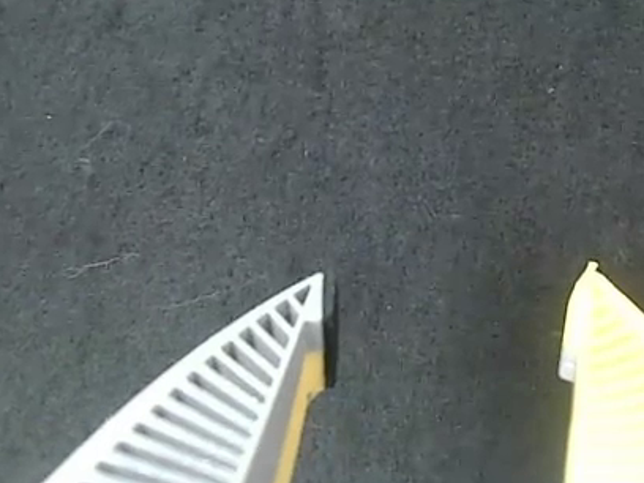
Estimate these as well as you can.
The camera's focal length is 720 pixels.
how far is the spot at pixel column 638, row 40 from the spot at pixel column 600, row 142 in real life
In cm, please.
3.3
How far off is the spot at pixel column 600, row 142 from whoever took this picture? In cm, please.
18.8
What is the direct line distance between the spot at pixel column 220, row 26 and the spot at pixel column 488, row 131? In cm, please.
8.5
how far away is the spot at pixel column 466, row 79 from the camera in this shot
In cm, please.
19.7
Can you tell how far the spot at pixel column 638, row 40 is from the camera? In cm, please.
19.2
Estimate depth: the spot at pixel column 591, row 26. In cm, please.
19.5
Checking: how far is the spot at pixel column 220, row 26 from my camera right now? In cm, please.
21.1
